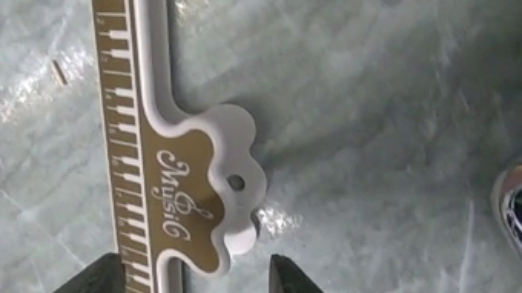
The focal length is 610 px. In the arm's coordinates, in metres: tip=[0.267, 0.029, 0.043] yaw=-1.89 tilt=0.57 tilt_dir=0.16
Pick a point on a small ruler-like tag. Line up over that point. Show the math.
Small ruler-like tag: at (186, 181)
Going straight down, the gripper lands at: (212, 243)
Error right in the picture ≈ -0.008 m
Error up in the picture ≈ 0.015 m
Picture right, in the arm's axes = (cos(yaw), sin(yaw)) = (cos(-1.89), sin(-1.89)) = (-0.314, -0.949)
Picture up, in the arm's axes = (-sin(yaw), cos(yaw)) = (0.949, -0.314)
Move = error right * picture right + error up * picture up = -0.008 * (-0.314, -0.949) + 0.015 * (0.949, -0.314) = (0.017, 0.003) m
Goal = tip + move = (0.267, 0.029) + (0.017, 0.003) = (0.284, 0.032) m
Length of the move = sqrt(0.017^2 + 0.003^2) = 0.017 m
Already lined up (within 0.02 m)? 0.017 < 0.02, so yes
